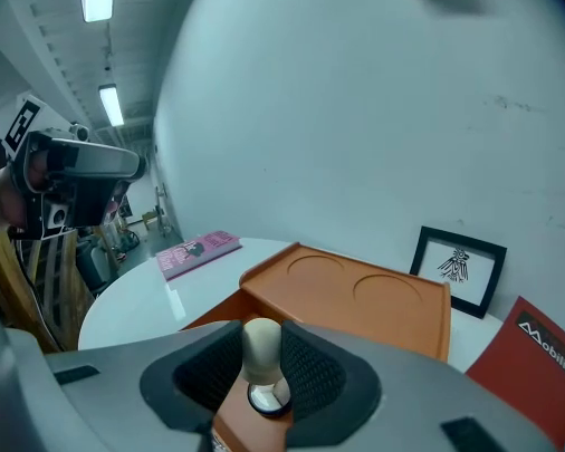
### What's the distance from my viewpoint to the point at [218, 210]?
960 mm.

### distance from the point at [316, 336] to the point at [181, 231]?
2996 mm.

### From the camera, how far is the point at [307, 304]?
185 mm.

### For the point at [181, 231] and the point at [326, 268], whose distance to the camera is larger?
The point at [181, 231].

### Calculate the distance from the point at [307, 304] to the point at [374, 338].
81 mm.

